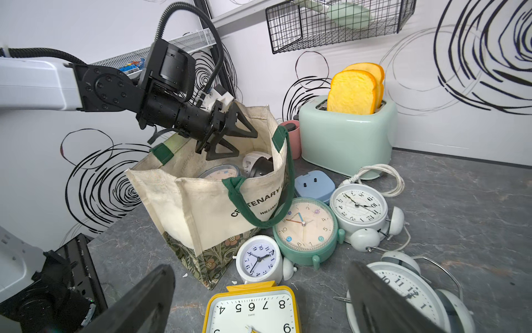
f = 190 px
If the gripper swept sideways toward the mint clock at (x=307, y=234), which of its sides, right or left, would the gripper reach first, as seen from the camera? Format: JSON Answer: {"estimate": "left"}
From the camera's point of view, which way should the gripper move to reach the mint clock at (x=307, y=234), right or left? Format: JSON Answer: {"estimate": "right"}
